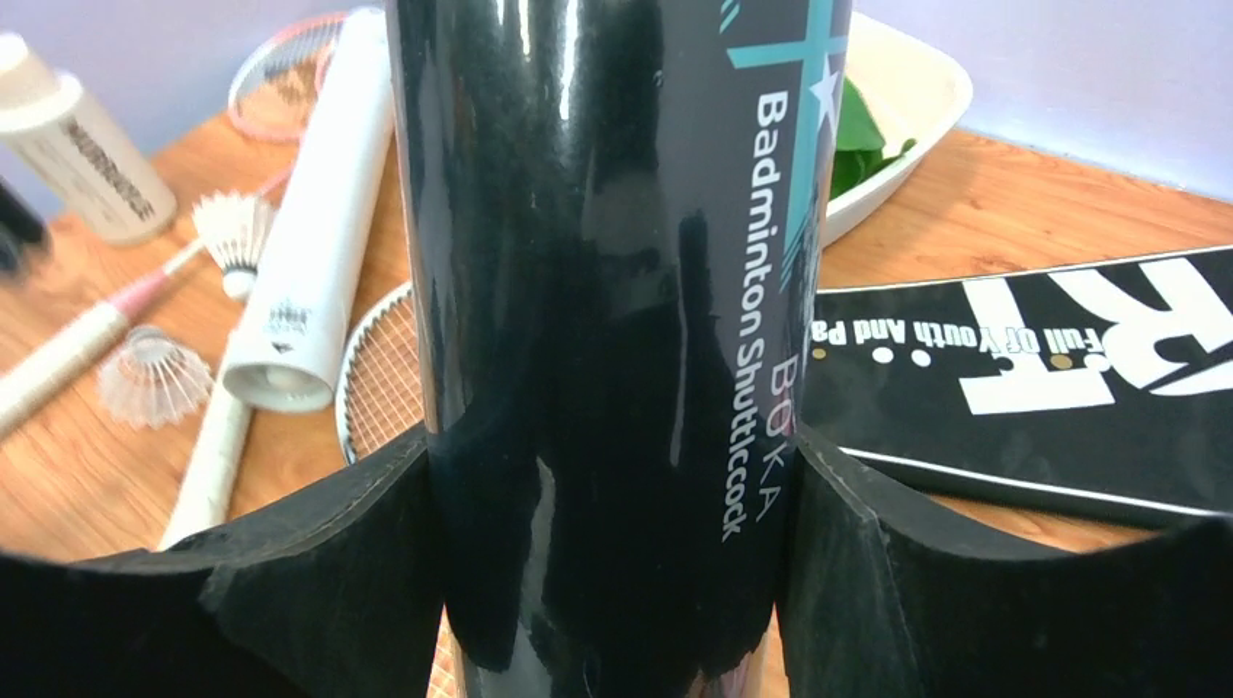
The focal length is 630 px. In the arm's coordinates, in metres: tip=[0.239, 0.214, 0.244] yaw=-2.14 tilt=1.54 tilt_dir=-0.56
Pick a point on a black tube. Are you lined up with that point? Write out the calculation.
Black tube: pixel (614, 134)
Going straight down, the gripper lands at: (639, 641)
Offset right in the image ≈ 0.014 m (measured parallel to the ground, though from here the point appears left of the landing spot)
Offset up in the image ≈ -0.015 m (measured parallel to the ground, though from here the point appears above the landing spot)
Image right, in the arm's axes = (cos(yaw), sin(yaw)) = (cos(-2.14), sin(-2.14)) = (-0.539, -0.842)
Image up, in the arm's axes = (-sin(yaw), cos(yaw)) = (0.842, -0.539)
Move = offset right × image right + offset up × image up = 0.014 × (-0.539, -0.842) + (-0.015) × (0.842, -0.539) = (-0.020, -0.004) m
New position = tip + move = (0.239, 0.214) + (-0.020, -0.004) = (0.219, 0.210) m
Length of the move = √((-0.020)² + (-0.004)²) = 0.02040 m
Lined up (within 0.02 m)? 0.02040 ≥ 0.02, so no
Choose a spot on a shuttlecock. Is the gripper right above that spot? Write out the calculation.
Shuttlecock: pixel (156, 381)
Going straight down, the gripper lands at: (639, 641)
Offset right in the image ≈ -0.329 m
Offset up in the image ≈ 0.163 m
Image right, in the arm's axes = (cos(yaw), sin(yaw)) = (cos(-2.14), sin(-2.14)) = (-0.539, -0.842)
Image up, in the arm's axes = (-sin(yaw), cos(yaw)) = (0.842, -0.539)
Move = offset right × image right + offset up × image up = -0.329 × (-0.539, -0.842) + 0.163 × (0.842, -0.539) = (0.315, 0.189) m
New position = tip + move = (0.239, 0.214) + (0.315, 0.189) = (0.554, 0.403) m
Length of the move = √(0.315² + 0.189²) = 0.367 m
Lined up (within 0.02 m)? 0.367 ≥ 0.02, so no
